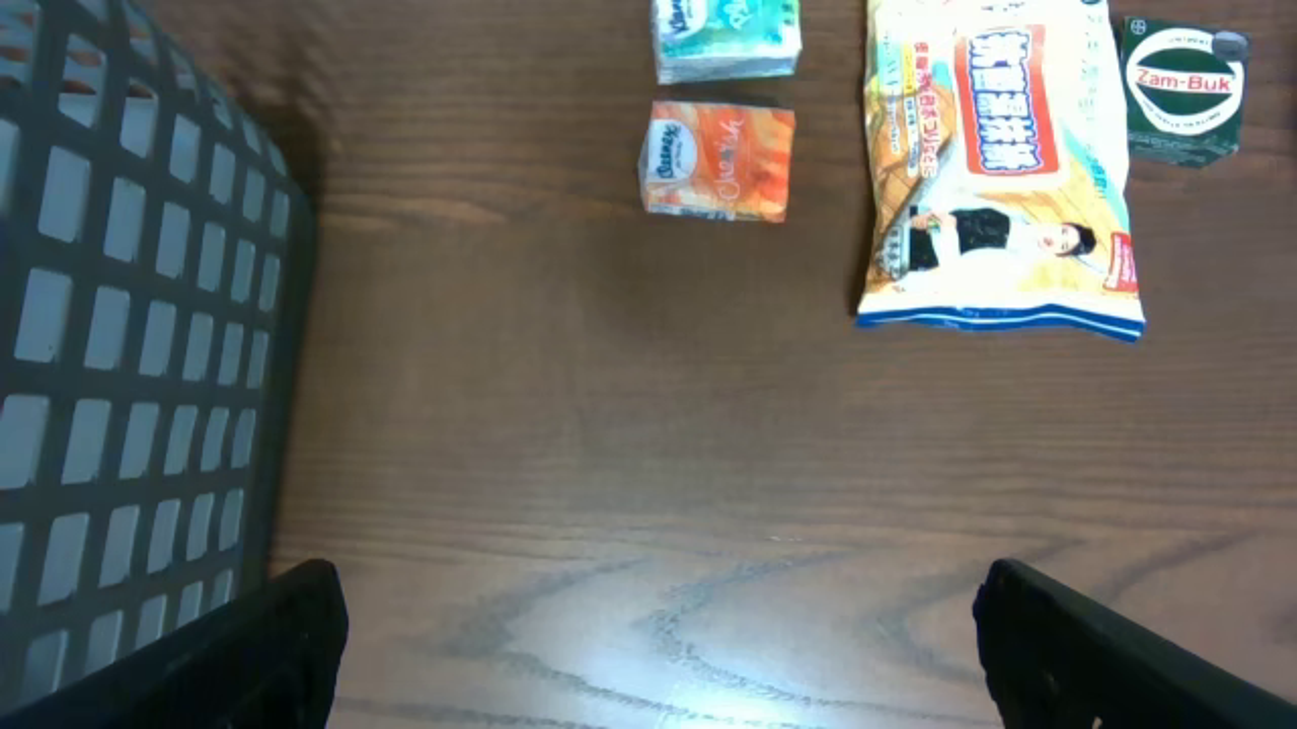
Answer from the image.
The true width of the orange Kleenex pack is 7.3 centimetres.
The estimated distance from the orange Kleenex pack at (718, 144) to the mint-green packet at (722, 39) is 5.5 centimetres.
The distance between the lens and the mint-green packet at (722, 39) is 32.9 centimetres.
